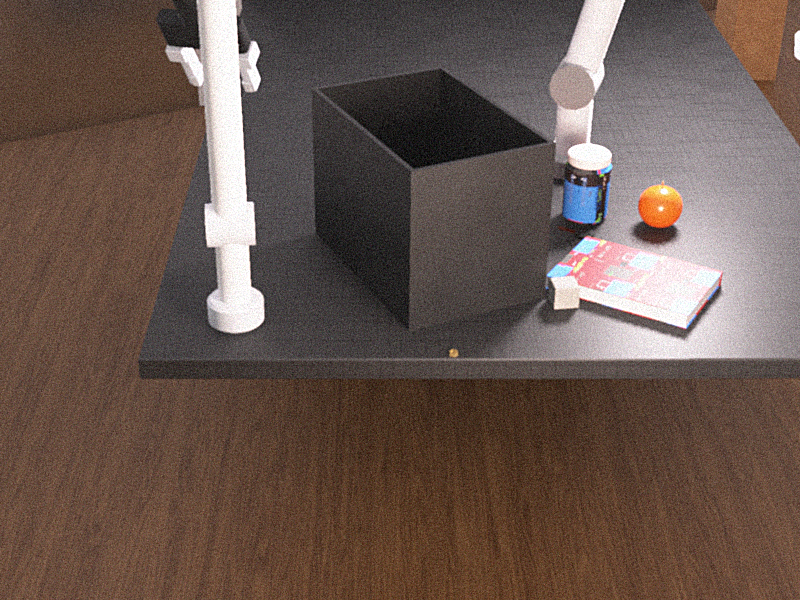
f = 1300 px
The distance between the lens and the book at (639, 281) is 1.71 m.
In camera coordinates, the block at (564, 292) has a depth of 1.68 m.
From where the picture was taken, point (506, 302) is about 1.69 m away.
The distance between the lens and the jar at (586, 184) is 1.86 m.
